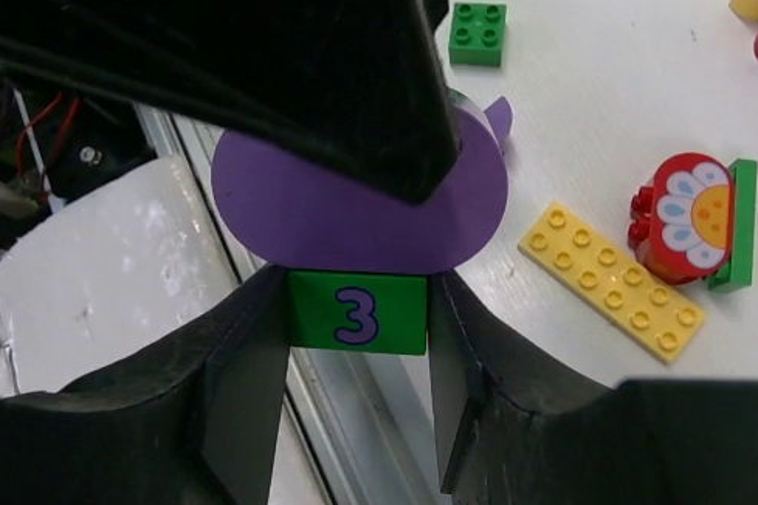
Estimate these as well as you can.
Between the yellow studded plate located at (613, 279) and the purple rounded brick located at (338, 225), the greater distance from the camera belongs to the yellow studded plate.
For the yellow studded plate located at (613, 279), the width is 1.3 in.
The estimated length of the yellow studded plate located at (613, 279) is 3.8 in.
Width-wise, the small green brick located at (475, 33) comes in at 1.2 in.
